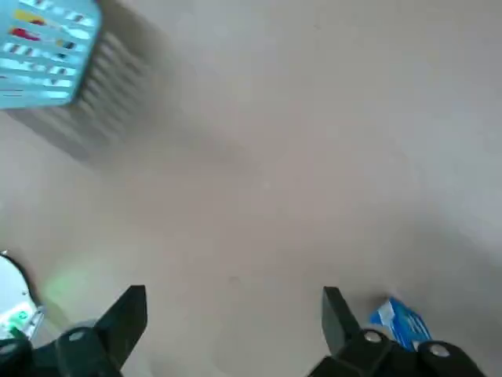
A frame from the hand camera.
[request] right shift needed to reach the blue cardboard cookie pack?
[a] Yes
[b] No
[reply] a
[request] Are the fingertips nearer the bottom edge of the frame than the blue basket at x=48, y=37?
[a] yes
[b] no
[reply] a
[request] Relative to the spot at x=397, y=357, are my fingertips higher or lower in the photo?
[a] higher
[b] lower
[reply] a
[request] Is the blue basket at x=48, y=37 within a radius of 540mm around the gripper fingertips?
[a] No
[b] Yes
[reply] b
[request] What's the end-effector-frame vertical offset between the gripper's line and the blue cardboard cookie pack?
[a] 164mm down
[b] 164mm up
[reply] a
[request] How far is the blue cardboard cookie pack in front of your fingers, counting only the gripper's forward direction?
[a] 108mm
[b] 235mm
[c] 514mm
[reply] b
